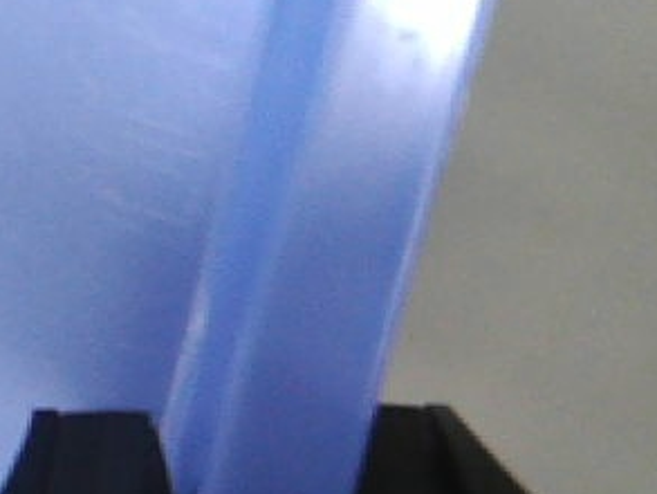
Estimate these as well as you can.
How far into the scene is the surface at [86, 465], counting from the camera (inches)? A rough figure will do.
It's roughly 4 in from the lens.
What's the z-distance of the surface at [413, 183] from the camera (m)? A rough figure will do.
It's roughly 0.10 m from the lens.
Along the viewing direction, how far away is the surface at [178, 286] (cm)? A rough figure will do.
Roughly 16 cm.
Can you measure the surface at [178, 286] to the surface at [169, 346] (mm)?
Approximately 9 mm.
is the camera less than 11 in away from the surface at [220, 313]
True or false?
True.
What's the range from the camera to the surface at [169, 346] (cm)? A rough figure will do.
It's 16 cm away.
